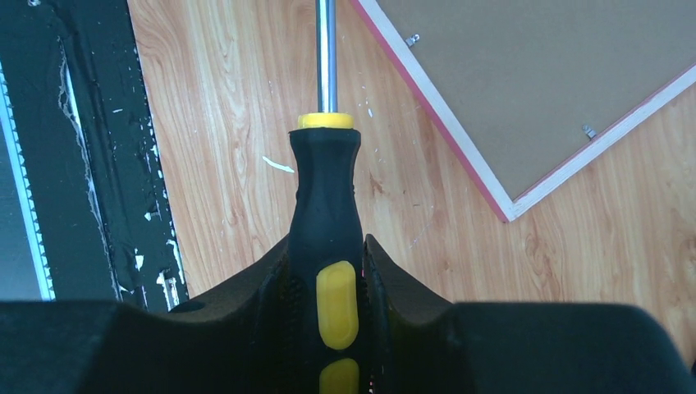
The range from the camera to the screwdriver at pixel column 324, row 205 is 100 mm.
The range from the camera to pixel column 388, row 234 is 363 mm.
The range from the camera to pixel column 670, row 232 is 395 mm.
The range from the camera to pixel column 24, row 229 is 327 mm.
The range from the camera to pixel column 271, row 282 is 93 mm.
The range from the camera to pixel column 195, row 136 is 343 mm.
